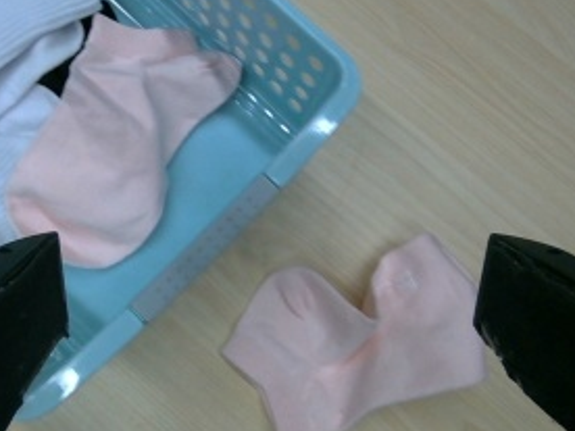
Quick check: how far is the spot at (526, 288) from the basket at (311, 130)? Approximately 13.0cm.
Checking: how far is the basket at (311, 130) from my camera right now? 19.9cm.
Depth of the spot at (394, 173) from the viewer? It's about 29.2cm away.
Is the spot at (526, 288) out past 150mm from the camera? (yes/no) No.
